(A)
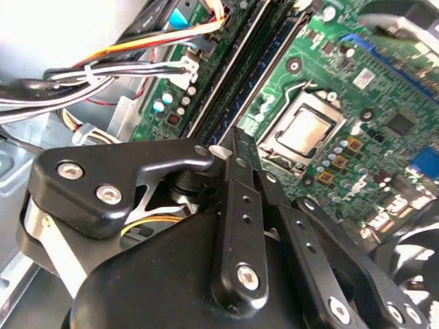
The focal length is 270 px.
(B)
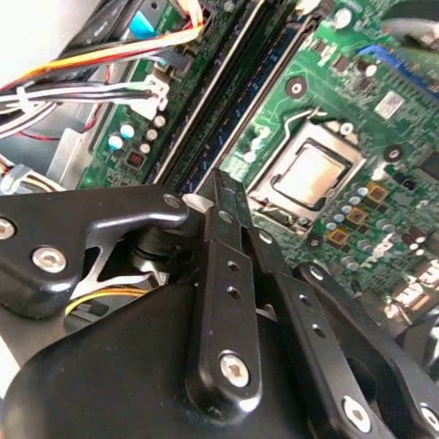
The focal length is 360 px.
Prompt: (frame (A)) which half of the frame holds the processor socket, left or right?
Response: right

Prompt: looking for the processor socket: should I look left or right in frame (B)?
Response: right

